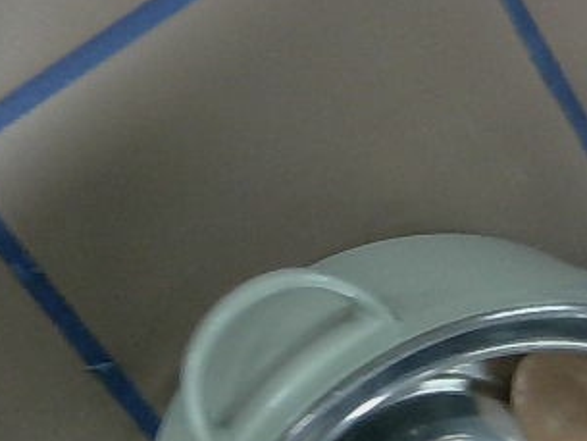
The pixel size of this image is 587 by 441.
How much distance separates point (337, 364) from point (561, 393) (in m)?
0.124

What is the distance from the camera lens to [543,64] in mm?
405

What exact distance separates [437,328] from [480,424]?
105 mm

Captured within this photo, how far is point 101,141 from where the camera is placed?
371mm

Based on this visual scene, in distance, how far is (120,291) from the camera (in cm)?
38.0

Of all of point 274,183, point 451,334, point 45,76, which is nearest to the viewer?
point 451,334

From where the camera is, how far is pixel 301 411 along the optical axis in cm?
27.1

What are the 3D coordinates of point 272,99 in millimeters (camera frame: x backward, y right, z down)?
(-383, -9, -52)

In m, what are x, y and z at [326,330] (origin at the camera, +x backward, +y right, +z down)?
(-0.288, 0.011, 0.036)

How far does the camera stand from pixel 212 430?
0.284m

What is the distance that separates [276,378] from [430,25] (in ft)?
0.616

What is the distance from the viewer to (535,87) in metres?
0.406

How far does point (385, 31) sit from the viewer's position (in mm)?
391

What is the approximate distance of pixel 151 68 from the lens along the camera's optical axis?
372mm

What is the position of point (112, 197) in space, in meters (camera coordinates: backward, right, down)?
(-0.375, -0.076, -0.010)

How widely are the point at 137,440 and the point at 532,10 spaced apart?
259mm

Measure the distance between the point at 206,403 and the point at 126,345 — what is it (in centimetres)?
9.7

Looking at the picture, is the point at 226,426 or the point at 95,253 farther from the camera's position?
the point at 95,253

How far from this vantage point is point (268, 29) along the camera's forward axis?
14.94 inches

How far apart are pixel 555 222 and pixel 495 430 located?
0.354ft

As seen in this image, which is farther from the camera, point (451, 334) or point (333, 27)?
point (333, 27)

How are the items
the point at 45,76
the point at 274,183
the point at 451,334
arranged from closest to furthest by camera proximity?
the point at 451,334 < the point at 45,76 < the point at 274,183
